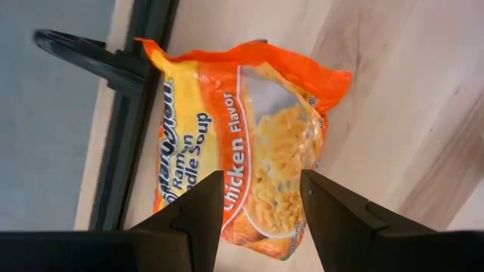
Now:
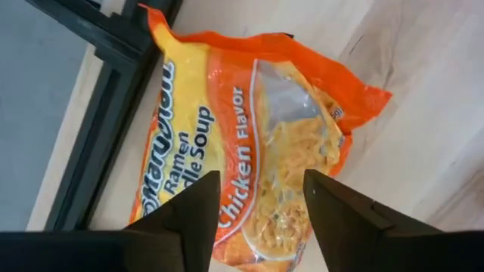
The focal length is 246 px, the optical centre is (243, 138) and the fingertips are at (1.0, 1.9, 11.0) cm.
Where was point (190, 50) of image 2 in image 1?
[183, 68]
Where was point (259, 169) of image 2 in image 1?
[252, 157]
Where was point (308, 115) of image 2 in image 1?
[289, 106]
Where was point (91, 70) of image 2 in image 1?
[106, 100]
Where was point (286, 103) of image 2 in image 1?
[268, 99]
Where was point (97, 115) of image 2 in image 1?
[116, 135]
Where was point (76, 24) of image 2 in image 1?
[88, 64]
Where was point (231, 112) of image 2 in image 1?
[225, 113]
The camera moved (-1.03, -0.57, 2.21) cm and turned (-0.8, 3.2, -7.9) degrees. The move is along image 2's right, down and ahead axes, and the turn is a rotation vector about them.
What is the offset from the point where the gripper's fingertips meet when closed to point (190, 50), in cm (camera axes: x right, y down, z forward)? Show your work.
Same point in image 1: (183, 68)
Lens distortion: small, but the shift is too small to rely on once the turn is undone
Depth ≈ 10.3 cm
Right of the camera = (x - centre x) * depth / focal length = (190 - 243) * 10.3 / 246 = -2.2 cm
Down from the camera = (y - centre y) * depth / focal length = (50 - 138) * 10.3 / 246 = -3.7 cm
From the fingertips = (right, down, depth) - fingertips = (-2.2, -3.7, 10.3) - (1.0, 1.9, 11.0) = (-3.2, -5.6, -0.7) cm
Between the fingers? no
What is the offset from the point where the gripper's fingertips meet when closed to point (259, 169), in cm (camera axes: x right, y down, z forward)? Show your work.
Same point in image 1: (252, 157)
Lens distortion: small
Without the rotation = (252, 157) rotated by (0.8, -3.2, 7.9) degrees = (236, 154)
Disparity in x = 236 - 259 = -23 px
Pixels from centre = 236 - 243 = -7 px
Depth = (focal length * move right - pixels from centre * move ahead) / disparity = (246 * (-1.03) - (-7) * 2.21) / (-23) = (-253.38 - (-15.47)) / (-23) = -237.91 / (-23) = 10.3 cm
Right of the camera = (x - centre x) * depth / focal length = (259 - 243) * 10.3 / 246 = 0.7 cm
Down from the camera = (y - centre y) * depth / focal length = (169 - 138) * 10.3 / 246 = 1.3 cm
From the fingertips = (right, down, depth) - fingertips = (0.7, 1.3, 10.3) - (1.0, 1.9, 11.0) = (-0.3, -0.6, -0.7) cm
Between the fingers? yes
